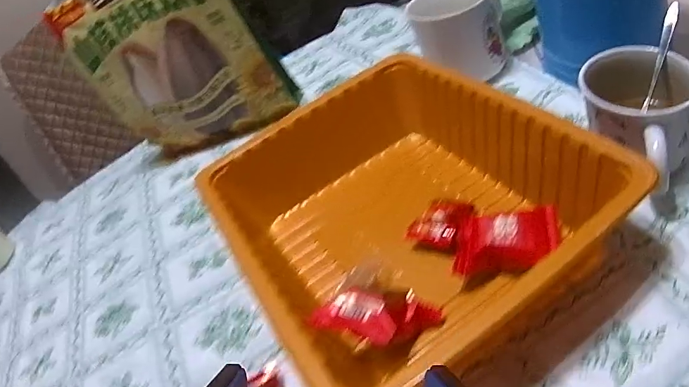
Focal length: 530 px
1. Should a rope on the red-wrapped candy at (x=510, y=241) be pulled rightwards to centre it in the frame?
No
2. Which side edge of the frame is the red-wrapped candy at (x=510, y=241) closest to: left or right?
Right
